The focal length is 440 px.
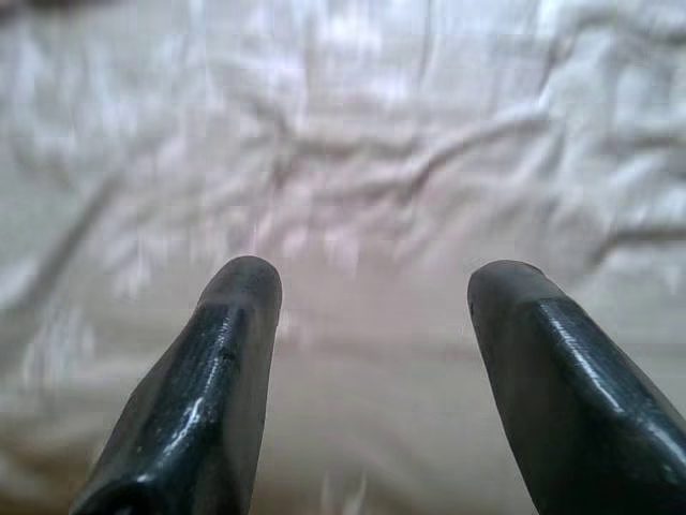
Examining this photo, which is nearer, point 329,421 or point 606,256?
point 329,421

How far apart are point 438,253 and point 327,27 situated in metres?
0.33

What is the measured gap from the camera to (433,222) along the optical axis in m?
0.40

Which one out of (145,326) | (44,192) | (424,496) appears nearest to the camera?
(424,496)

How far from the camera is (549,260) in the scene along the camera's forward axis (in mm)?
379

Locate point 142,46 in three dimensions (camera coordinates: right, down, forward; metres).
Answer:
(-0.229, -0.241, 0.492)

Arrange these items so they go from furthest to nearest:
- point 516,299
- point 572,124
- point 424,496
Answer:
point 572,124 → point 424,496 → point 516,299

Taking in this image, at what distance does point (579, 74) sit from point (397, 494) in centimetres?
49.6

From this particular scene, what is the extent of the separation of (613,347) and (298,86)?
46.6 centimetres

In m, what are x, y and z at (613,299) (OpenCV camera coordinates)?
(0.231, 0.036, 0.363)

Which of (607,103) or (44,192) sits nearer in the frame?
(44,192)

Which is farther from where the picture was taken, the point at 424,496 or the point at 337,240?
the point at 337,240

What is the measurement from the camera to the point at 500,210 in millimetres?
403

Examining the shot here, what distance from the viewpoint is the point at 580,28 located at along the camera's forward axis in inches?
21.52

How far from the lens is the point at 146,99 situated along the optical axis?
17.80 inches

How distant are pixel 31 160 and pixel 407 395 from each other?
0.40 metres

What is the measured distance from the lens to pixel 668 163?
1.439 feet

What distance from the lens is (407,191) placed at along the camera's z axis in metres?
0.41

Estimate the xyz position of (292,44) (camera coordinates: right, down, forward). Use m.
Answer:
(-0.059, -0.251, 0.508)

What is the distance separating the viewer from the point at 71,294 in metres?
0.35

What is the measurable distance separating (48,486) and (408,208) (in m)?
0.35

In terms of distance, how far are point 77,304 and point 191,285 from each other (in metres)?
0.09

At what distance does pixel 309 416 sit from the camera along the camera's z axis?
31.2cm
